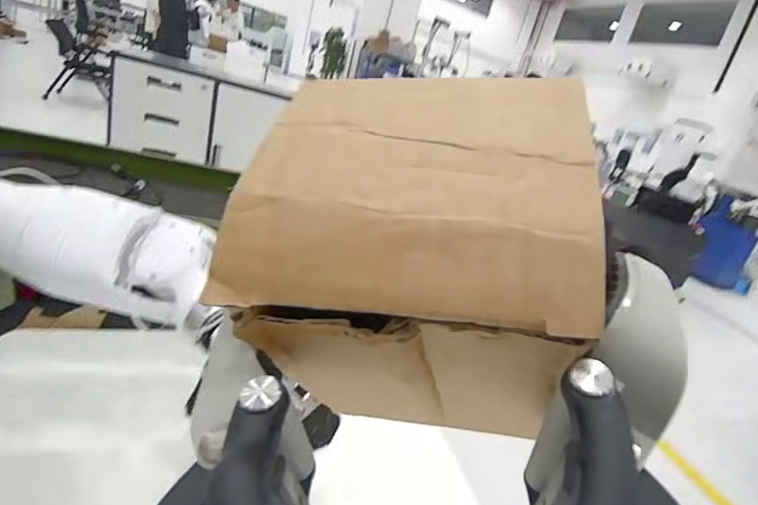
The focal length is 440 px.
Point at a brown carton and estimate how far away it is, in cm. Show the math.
Location: (430, 217)
Endpoints: (216, 251), (603, 259)
Span in pixels = √((603 - 216)² + (259 - 251)²) = 387 px
Real span ≈ 7.5 cm
Distance = focal length × real span / span in pixels = 440 × 7.5 / 387 = 8.5 cm
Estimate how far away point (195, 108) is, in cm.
152.0
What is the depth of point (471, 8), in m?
7.308
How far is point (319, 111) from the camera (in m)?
0.109
